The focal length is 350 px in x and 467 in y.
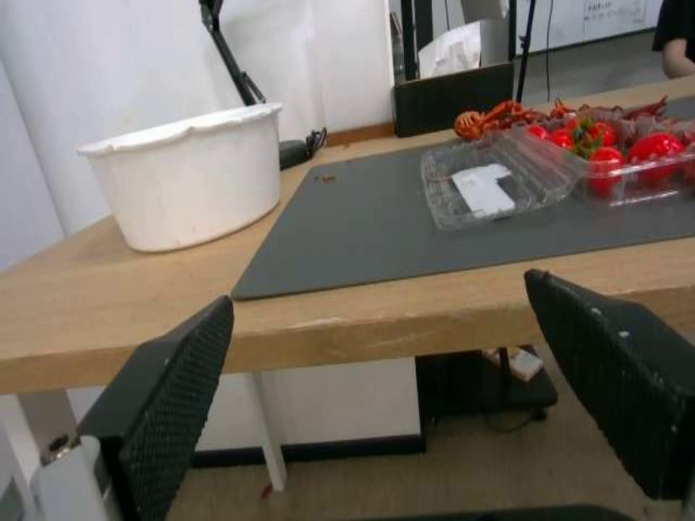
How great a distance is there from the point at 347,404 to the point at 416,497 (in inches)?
10.77

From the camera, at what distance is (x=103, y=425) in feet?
0.226

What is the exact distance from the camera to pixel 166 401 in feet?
0.262

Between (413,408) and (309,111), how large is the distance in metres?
0.707

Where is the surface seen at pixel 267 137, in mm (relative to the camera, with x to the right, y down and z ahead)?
(-87, -107, 394)

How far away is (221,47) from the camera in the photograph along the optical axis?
72.7cm

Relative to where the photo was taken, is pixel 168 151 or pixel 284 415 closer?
pixel 168 151

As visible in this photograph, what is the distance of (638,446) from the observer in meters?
0.074

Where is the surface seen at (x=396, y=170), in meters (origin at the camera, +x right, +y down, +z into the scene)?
(0.070, -0.097, 0.484)

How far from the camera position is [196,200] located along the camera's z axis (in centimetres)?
35.7

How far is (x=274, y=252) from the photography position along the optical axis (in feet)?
1.054

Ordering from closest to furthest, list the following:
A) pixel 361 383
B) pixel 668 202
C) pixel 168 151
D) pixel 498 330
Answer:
pixel 498 330 → pixel 668 202 → pixel 168 151 → pixel 361 383

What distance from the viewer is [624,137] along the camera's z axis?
13.48 inches

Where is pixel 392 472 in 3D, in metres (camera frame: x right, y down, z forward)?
(0.141, 0.472, 1.066)

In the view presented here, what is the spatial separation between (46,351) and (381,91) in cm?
67.6

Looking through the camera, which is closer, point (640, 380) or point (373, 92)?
point (640, 380)

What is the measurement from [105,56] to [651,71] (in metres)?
3.348

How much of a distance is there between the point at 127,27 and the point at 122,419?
38.08 inches

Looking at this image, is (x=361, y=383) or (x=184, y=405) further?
(x=361, y=383)

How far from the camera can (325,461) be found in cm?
114.0

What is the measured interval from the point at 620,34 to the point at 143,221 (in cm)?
302.0

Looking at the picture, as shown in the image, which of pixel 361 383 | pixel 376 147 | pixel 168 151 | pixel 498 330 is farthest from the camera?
pixel 361 383

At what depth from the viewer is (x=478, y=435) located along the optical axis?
1.119 metres
